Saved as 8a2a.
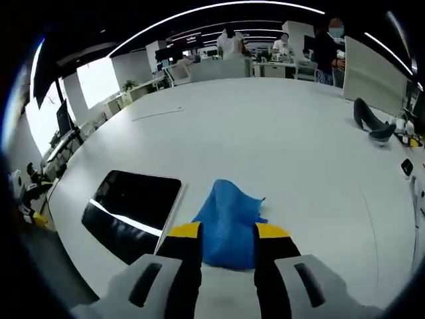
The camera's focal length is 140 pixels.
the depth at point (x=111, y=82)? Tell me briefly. Roughly 321 centimetres from the viewpoint.
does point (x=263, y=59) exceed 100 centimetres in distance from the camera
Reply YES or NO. YES
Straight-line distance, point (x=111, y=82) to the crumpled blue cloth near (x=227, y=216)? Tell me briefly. Around 562 centimetres.
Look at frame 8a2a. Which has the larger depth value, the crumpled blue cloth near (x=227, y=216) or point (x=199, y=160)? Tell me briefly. Farther: point (x=199, y=160)
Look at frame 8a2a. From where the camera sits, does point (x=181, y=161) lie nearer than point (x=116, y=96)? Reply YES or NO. YES
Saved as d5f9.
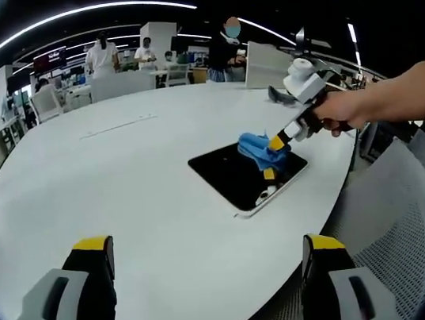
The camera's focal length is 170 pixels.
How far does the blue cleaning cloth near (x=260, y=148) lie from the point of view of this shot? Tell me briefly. Maybe 36 centimetres.
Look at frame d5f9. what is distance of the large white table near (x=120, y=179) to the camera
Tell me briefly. 30 centimetres, roughly.
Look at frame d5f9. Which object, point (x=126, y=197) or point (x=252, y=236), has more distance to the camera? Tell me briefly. Point (x=126, y=197) is the farther one.
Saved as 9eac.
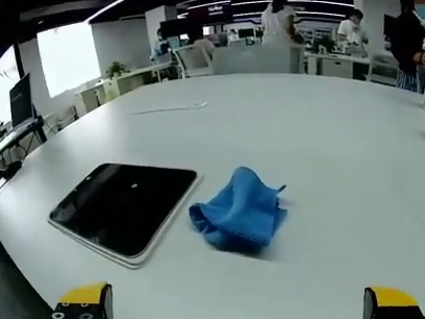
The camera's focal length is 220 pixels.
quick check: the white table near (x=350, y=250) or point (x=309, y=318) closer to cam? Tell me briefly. Point (x=309, y=318) is the nearer one.
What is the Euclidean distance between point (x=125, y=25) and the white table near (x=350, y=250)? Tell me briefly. Roughly 630 centimetres in a straight line.
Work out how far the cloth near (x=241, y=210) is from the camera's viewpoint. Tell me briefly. The cloth near (x=241, y=210) sits about 20 centimetres away.
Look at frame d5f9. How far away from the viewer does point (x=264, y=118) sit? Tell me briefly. About 61 centimetres.
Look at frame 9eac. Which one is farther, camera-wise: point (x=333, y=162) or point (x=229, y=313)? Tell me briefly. My answer is point (x=333, y=162).
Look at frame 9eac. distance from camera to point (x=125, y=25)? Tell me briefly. 467 centimetres from the camera.
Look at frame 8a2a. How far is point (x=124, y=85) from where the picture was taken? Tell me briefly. The camera is 332 centimetres from point (x=124, y=85).
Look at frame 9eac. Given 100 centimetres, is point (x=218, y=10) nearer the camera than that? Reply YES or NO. NO
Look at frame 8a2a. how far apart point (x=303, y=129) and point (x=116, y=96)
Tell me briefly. Close to 508 centimetres.
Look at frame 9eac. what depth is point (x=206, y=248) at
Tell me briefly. I'd estimate 20 centimetres.
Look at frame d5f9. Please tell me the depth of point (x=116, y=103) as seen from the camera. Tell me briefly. I'd estimate 84 centimetres.
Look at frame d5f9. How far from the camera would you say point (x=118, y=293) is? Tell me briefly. Maybe 13 centimetres.
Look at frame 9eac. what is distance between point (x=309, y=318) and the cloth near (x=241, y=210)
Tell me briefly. My estimate is 11 centimetres.
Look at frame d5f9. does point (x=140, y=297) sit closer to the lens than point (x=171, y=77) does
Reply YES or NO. YES
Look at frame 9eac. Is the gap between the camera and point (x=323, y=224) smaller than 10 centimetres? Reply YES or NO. NO
